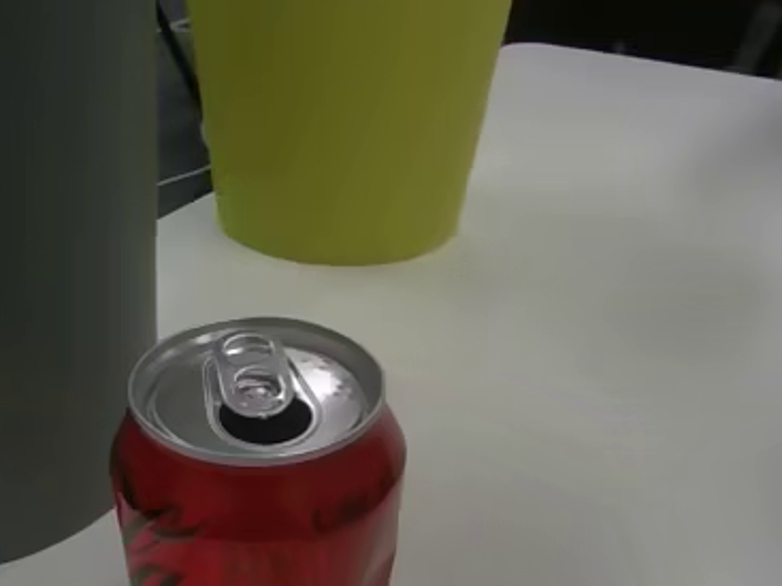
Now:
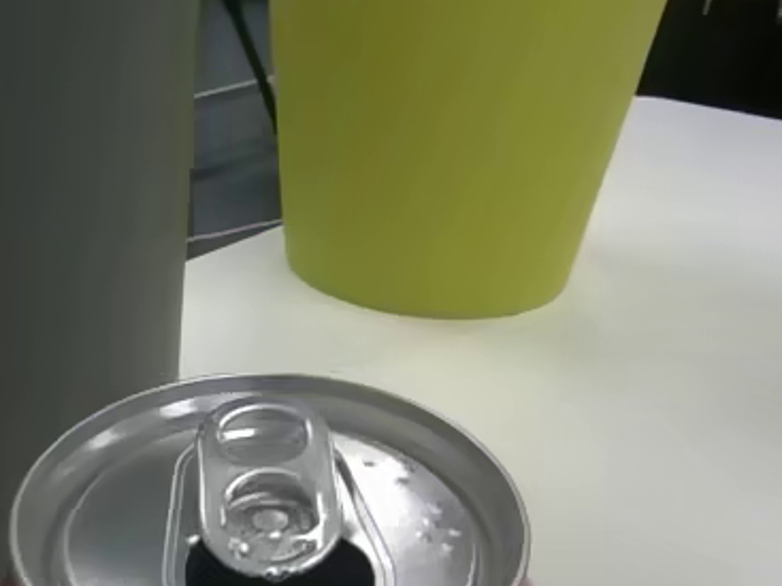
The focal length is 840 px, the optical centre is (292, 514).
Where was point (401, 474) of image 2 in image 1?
[321, 364]
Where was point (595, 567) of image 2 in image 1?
[475, 447]
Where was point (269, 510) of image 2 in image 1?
[255, 387]
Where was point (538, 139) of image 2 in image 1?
[417, 115]
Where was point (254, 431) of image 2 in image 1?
[242, 349]
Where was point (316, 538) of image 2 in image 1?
[281, 397]
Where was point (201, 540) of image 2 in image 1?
[223, 403]
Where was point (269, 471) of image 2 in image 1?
[253, 368]
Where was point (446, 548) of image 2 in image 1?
[346, 398]
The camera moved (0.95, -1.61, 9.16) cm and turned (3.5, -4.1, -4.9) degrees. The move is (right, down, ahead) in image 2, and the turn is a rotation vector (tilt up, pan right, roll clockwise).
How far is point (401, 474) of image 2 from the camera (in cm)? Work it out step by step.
In image 1: (321, 364)
Lens distortion: small
Corrected for the turn = (321, 364) rotated by (-3.5, 4.1, 4.9) degrees = (391, 421)
Disparity in y = 421 - 474 = -53 px
Pixels from centre = 421 - 514 = -93 px
Depth = (focal length * move down - pixels from centre * move ahead) / disparity = (840 * (-1.61) - (-93) * 9.16) / (-53) = (-1352.4 - (-851.88)) / (-53) = -500.52 / (-53) = 9.4 cm
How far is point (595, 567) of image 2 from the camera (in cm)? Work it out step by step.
In image 1: (475, 447)
Lens distortion: small
Corrected for the turn = (475, 447) rotated by (-3.5, 4.1, 4.9) degrees = (541, 516)
Disparity in x = 541 - 595 = -54 px
Pixels from centre = 541 - 292 = 249 px
Depth = (focal length * move right - pixels from centre * move ahead) / disparity = (840 * 0.95 - 249 * 9.16) / (-54) = (798 - 2280.84) / (-54) = -1482.84 / (-54) = 27.5 cm
